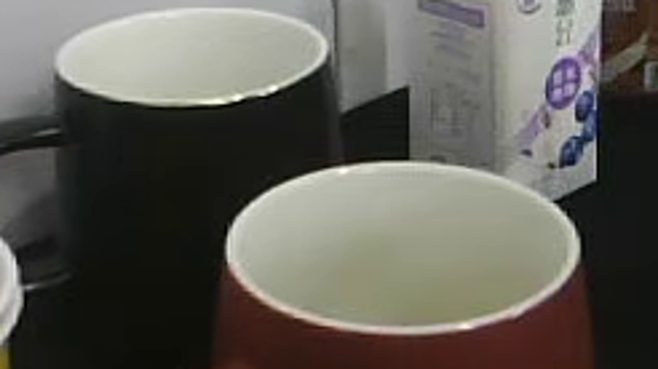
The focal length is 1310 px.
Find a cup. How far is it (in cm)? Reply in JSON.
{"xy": [185, 108], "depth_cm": 37.1}
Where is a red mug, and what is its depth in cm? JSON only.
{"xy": [399, 300], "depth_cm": 33.6}
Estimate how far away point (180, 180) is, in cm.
37.6
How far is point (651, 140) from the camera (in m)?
0.55
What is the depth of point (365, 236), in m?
0.33
